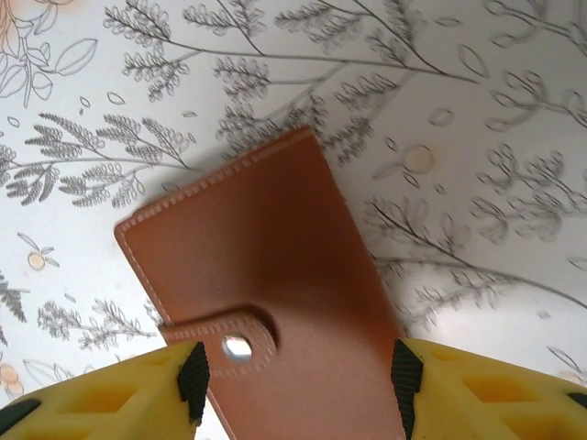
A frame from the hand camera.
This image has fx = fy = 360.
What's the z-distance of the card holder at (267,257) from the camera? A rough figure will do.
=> around 4 in
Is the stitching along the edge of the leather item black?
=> No, the stitching is light-coloured.
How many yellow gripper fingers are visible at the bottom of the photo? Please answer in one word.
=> Two
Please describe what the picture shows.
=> The picture shows a brown leather wallet-like item with a snap closure lying on a white surface printed with botanical line drawings, with the yellow fingers of a gripper at the bottom edge.
